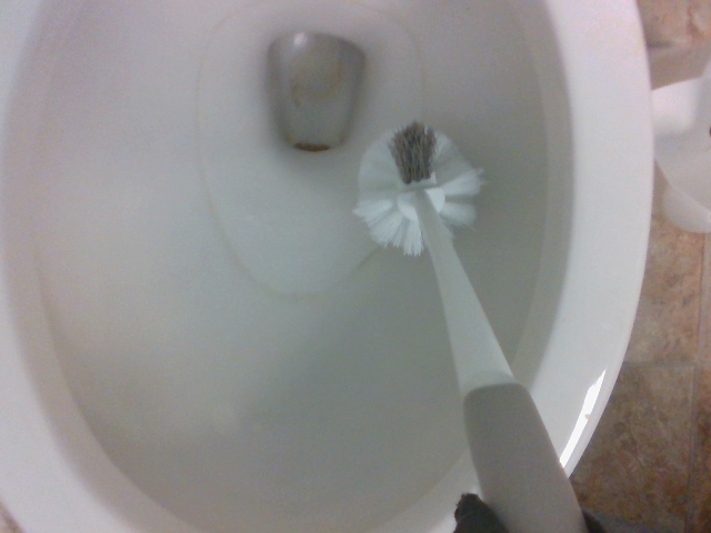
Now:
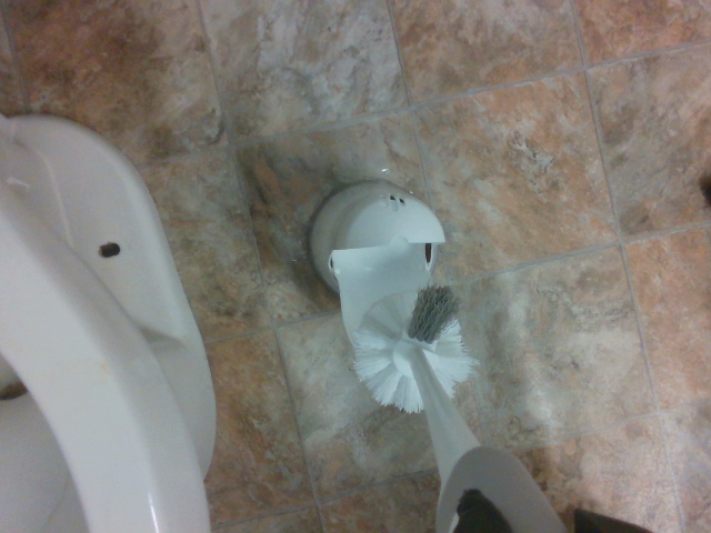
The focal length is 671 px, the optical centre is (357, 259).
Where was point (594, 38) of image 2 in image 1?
out of view
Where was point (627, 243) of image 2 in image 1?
out of view
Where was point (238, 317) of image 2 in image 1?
hidden
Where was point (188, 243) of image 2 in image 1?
hidden
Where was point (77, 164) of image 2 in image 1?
out of view
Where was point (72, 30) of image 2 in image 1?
out of view
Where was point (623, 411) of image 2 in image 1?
out of view
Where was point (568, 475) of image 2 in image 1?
out of view
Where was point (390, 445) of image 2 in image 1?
hidden
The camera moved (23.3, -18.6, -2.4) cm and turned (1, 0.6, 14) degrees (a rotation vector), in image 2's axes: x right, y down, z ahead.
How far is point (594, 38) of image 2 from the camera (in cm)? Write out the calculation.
Same point in image 1: out of view, so can't triangulate
Depth ≈ 75.1 cm
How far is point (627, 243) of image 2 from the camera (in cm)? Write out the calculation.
Same point in image 1: out of view, so can't triangulate
Depth ≈ 75.9 cm
